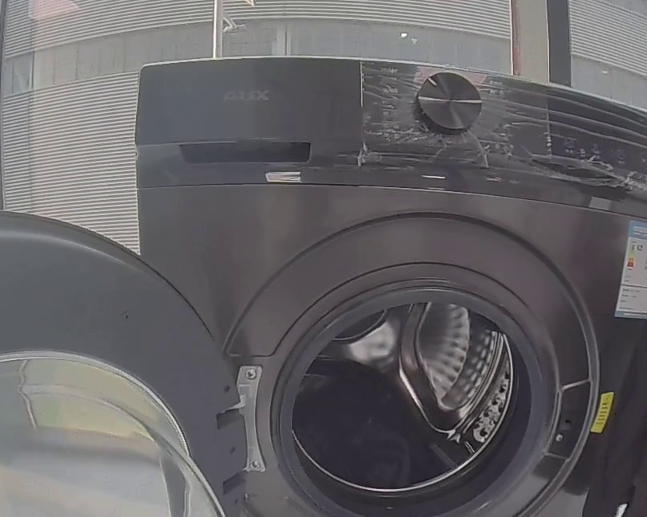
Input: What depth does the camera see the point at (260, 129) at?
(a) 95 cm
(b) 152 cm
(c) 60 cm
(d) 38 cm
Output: (d)
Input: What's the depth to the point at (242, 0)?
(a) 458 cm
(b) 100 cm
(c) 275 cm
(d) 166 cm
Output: (b)
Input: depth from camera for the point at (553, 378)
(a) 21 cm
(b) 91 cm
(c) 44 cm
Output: (c)
